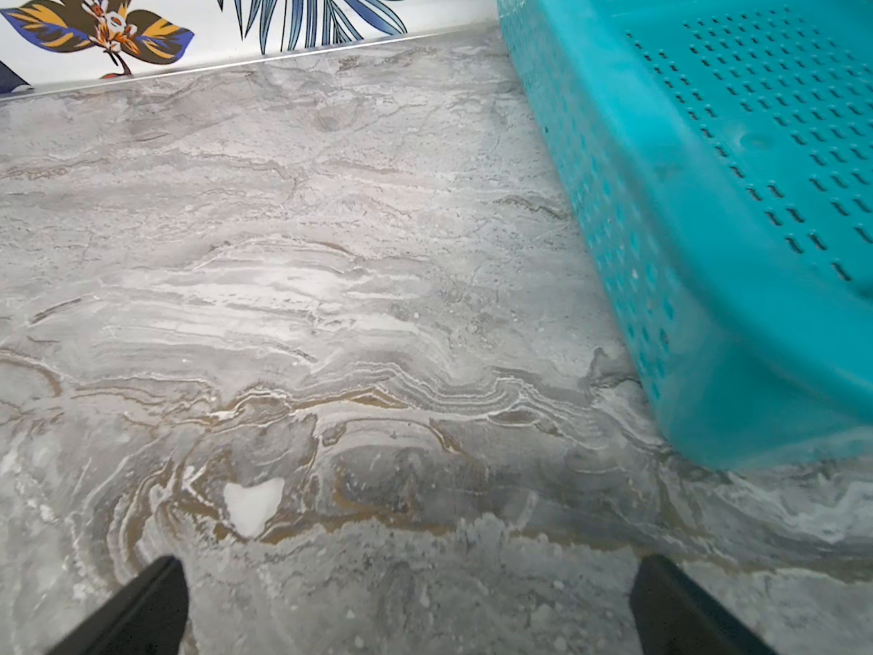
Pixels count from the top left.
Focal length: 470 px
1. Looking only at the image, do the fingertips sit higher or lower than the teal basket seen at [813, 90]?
Lower
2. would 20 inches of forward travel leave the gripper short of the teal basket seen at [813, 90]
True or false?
False
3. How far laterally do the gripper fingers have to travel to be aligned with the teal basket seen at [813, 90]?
Right 208 millimetres
